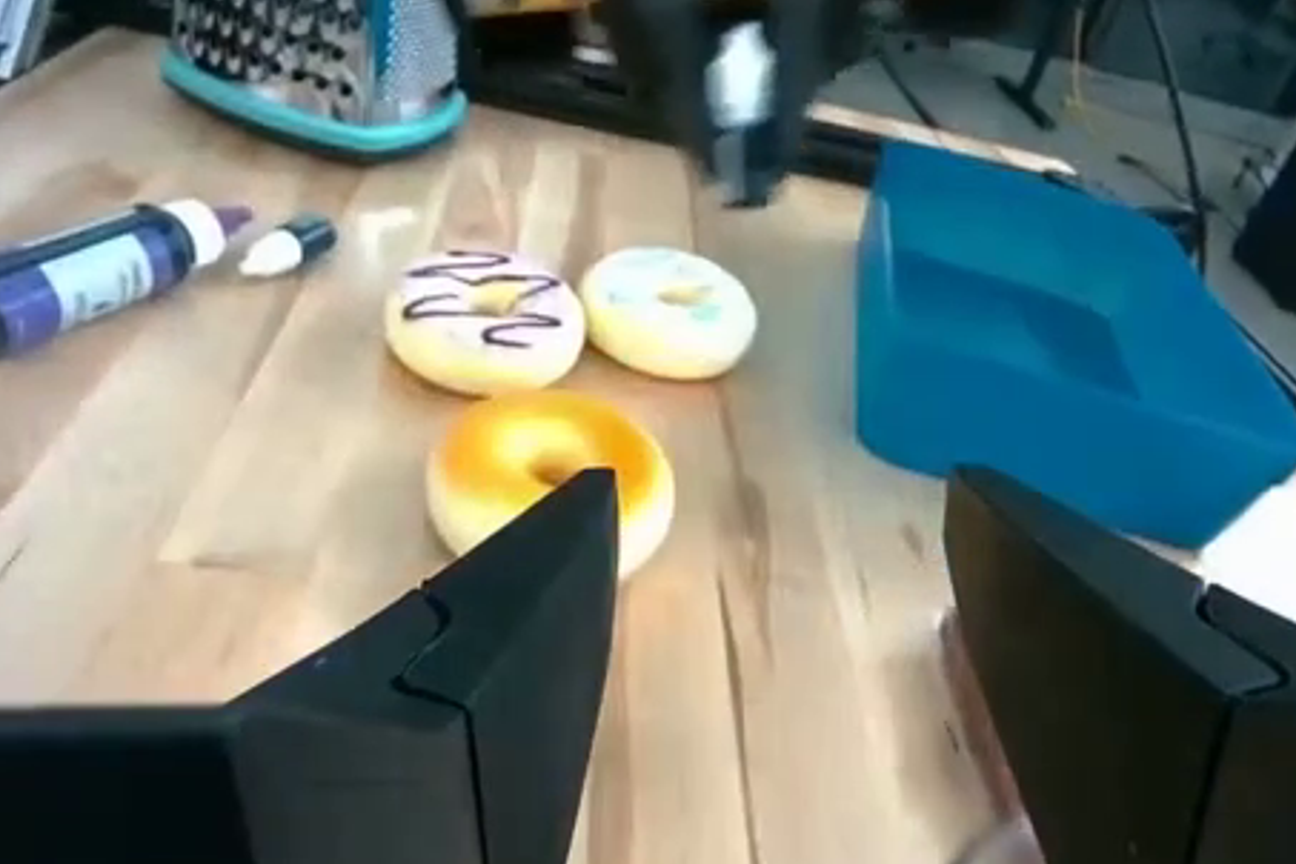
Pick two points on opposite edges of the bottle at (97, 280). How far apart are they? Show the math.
Physical size ≈ 3.2 cm
Edge pixels: (82, 227), (107, 312)
Size in the image = √((107 - 82)² + (312 - 227)²) = 89 px
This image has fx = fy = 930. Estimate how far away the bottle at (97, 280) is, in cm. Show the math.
Distance = focal length × physical size / size in the image = 930 × 3.2 / 89 = 33.4 cm
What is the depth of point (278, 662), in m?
0.256
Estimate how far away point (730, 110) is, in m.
0.251
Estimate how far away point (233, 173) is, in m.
0.468
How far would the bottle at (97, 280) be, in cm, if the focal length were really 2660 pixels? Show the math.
Distance = focal length × physical size / size in the image = 2660 × 3.2 / 89 = 95.6 cm
